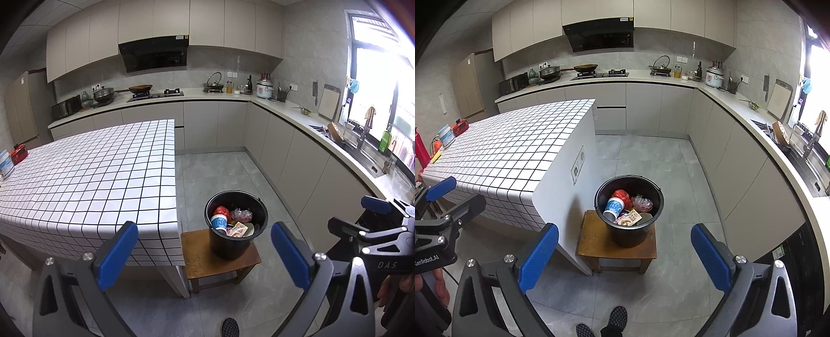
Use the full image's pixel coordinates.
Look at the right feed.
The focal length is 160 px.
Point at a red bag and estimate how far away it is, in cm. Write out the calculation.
Pixel: (622, 195)
Endpoints: (615, 190), (632, 207)
Size in the image = √((632 − 615)² + (207 − 190)²) = 24 px
True size ≈ 10.3 cm
Depth = focal length × true size ÷ size in the image = 160 × 10.3 ÷ 24 = 68.7 cm
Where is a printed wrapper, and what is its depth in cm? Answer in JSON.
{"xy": [630, 218], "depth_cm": 58.7}
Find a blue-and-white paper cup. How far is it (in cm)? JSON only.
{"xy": [613, 207], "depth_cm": 59.1}
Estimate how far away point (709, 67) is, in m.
1.422
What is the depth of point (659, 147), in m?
1.927
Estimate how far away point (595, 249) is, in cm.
65.3
